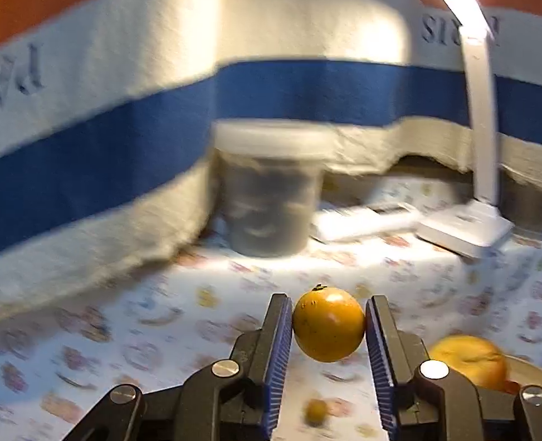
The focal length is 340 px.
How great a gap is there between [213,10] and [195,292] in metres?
0.213

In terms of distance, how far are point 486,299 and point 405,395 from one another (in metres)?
0.342

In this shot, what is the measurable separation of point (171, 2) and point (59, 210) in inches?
5.98

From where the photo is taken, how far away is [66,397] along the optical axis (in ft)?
0.853

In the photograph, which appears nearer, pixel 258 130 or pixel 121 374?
pixel 258 130

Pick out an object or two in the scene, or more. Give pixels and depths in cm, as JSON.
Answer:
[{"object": "orange", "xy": [327, 329], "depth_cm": 10.8}]

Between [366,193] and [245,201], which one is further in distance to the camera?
[366,193]

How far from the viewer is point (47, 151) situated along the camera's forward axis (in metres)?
0.190

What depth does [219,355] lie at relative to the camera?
0.948 ft

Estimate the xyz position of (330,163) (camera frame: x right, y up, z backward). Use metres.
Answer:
(0.057, 0.056, -0.328)

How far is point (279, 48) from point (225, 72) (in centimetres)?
5.9

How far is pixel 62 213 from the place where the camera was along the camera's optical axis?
0.200 m

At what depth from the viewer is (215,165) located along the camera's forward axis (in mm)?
280

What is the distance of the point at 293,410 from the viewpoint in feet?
0.958

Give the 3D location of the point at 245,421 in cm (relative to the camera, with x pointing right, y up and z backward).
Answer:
(-0.7, -4.3, -6.5)

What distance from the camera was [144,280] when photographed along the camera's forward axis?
257 millimetres

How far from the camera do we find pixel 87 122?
0.192m

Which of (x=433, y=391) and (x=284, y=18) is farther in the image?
(x=284, y=18)
